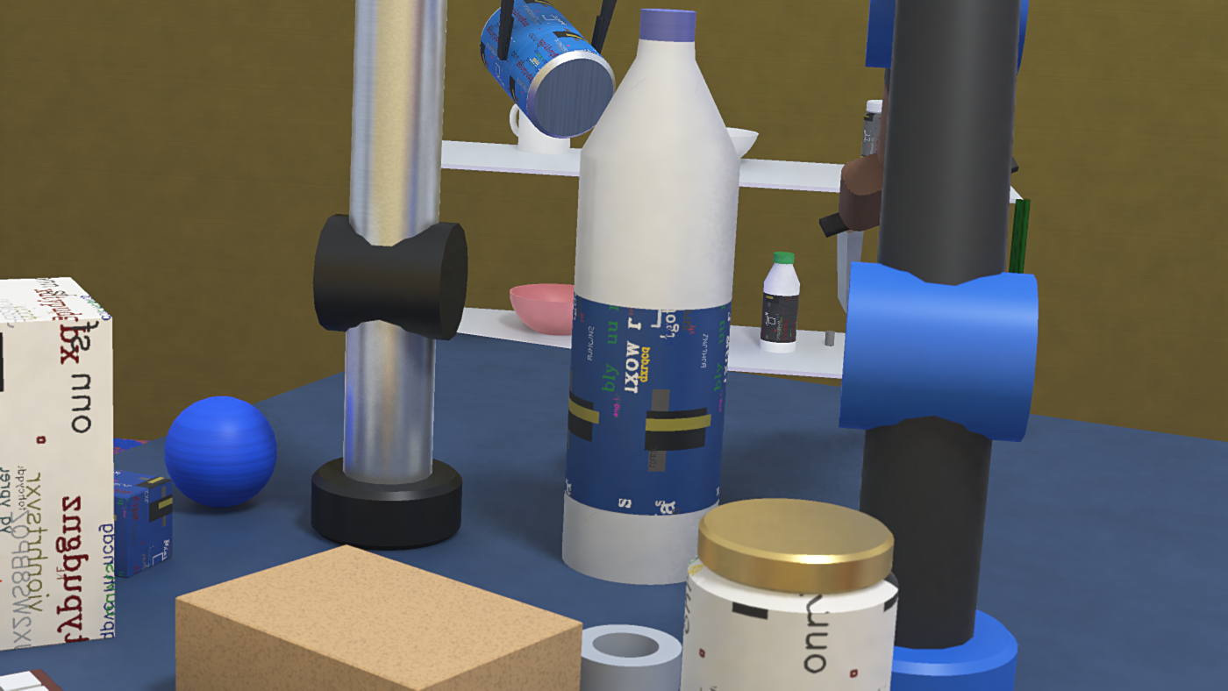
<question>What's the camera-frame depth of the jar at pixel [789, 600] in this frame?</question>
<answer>0.682 m</answer>
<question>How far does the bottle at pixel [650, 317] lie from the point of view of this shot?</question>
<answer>0.999 m</answer>
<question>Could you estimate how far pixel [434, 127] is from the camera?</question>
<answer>1.044 m</answer>
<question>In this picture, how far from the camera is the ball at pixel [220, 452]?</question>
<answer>1.094 m</answer>
